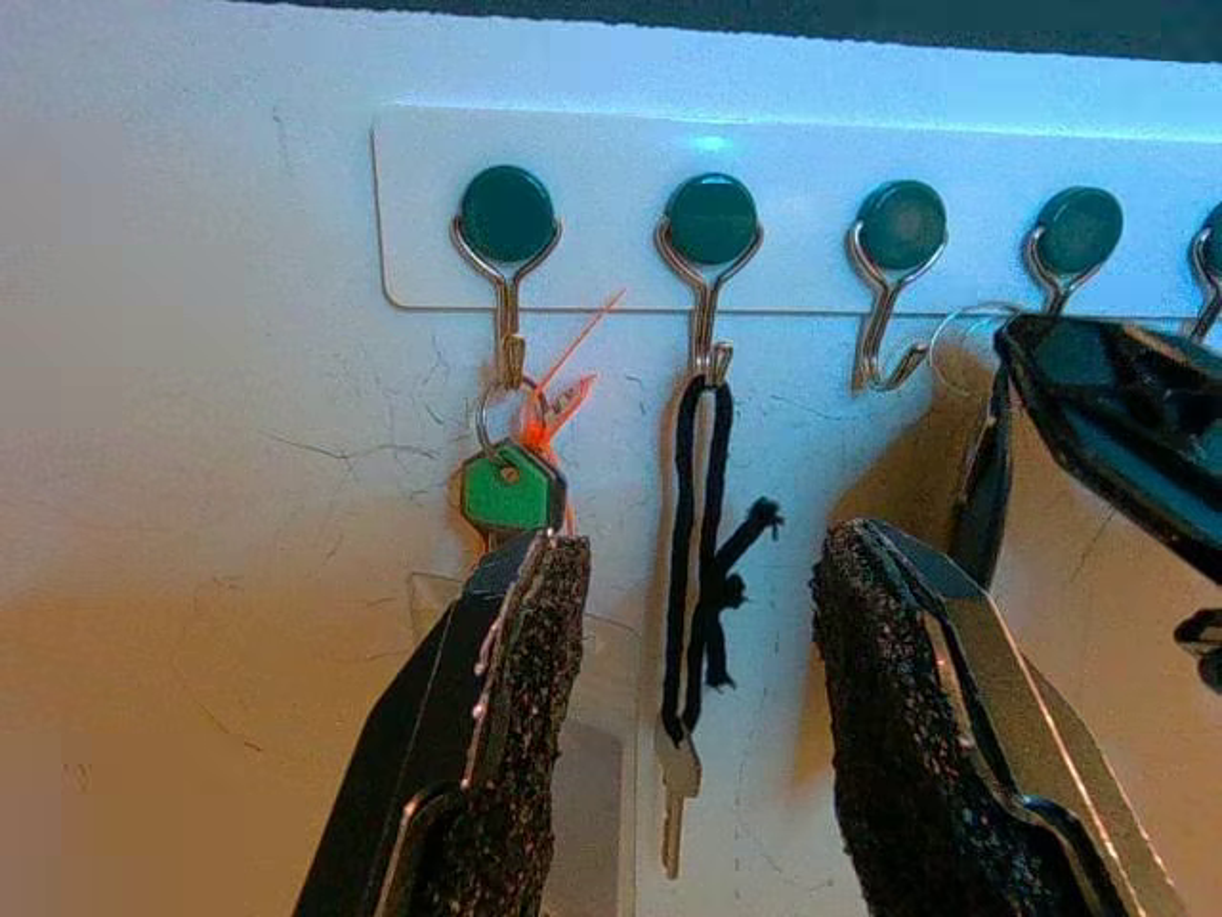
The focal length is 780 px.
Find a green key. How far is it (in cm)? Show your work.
Position in the image: (516, 491)
Endpoints: (461, 505), (560, 475)
Span in the image = sqrt((560 - 461)^2 + (505 - 475)^2) = 103 px
Physical span ≈ 1.8 cm
Depth = focal length * physical span / span in the image = 780 * 1.8 / 103 = 13.6 cm
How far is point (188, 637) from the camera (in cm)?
14.1
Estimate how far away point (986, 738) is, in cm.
6.8
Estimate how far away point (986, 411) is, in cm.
14.2
